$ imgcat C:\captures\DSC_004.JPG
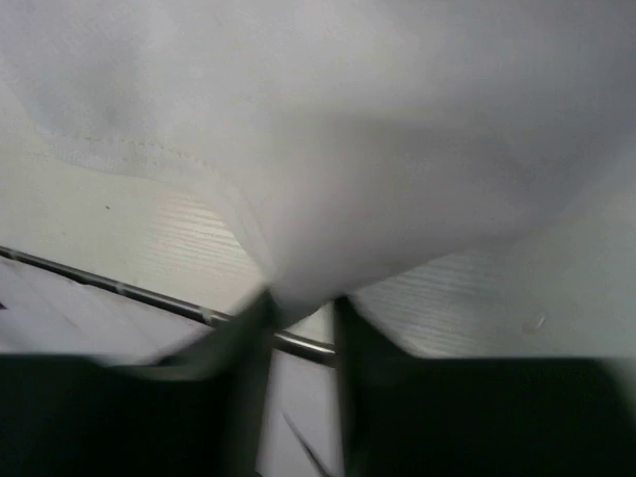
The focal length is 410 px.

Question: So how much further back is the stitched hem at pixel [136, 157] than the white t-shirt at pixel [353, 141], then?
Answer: Around 4.1 centimeters.

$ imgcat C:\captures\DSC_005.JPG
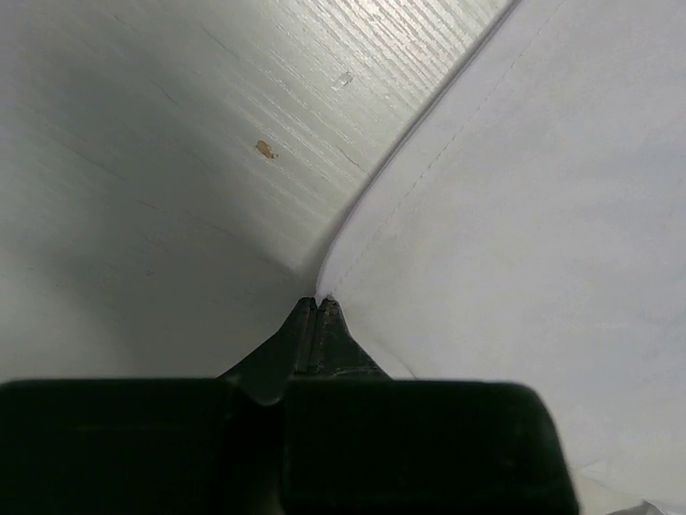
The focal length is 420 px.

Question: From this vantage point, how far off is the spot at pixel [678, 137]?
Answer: Around 14.1 centimeters.

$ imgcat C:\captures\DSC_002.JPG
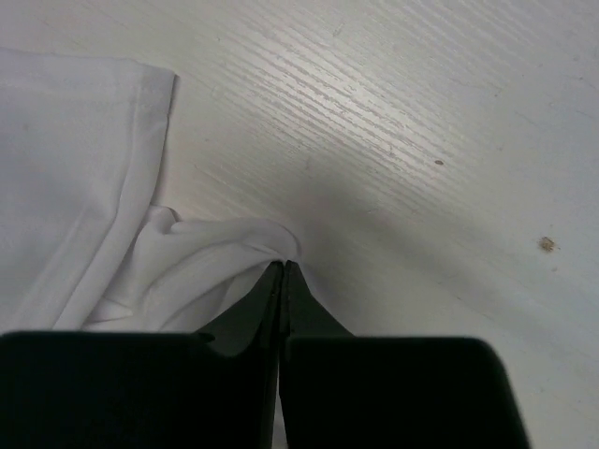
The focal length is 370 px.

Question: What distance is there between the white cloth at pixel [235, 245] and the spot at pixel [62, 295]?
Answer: Around 7.8 centimeters.

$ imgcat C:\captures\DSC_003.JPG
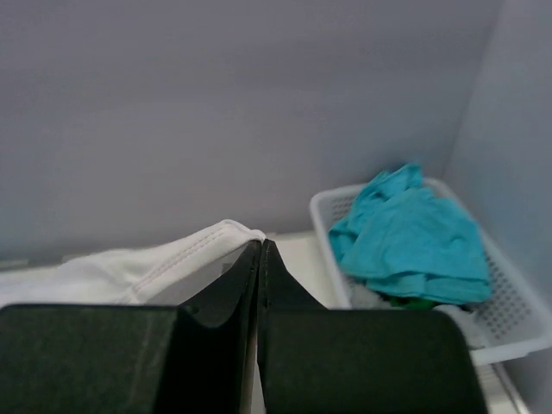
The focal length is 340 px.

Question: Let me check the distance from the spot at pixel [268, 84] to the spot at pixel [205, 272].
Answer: Around 42.4 centimeters.

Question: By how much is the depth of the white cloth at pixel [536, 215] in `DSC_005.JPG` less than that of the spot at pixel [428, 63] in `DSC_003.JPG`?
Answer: 36.7 centimeters.

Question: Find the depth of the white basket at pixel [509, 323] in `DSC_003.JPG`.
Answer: Around 48.5 centimeters.

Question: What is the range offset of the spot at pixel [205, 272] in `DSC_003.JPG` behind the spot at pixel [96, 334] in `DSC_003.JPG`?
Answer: Around 12.2 centimeters.

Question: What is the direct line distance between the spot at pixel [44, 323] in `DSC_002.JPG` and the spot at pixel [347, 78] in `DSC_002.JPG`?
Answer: Around 16.5 centimeters.

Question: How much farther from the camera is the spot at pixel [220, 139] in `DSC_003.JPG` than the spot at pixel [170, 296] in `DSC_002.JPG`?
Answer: 41.3 centimeters.

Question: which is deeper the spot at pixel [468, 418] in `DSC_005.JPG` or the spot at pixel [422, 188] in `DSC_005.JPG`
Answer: The spot at pixel [422, 188] in `DSC_005.JPG`.

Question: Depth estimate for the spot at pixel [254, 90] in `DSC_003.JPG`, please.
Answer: Around 52.0 centimeters.

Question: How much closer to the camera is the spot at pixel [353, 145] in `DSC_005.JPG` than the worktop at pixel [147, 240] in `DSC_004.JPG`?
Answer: 7.1 centimeters.

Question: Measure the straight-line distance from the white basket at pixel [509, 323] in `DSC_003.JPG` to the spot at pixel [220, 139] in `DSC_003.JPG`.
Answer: Around 52.5 centimeters.

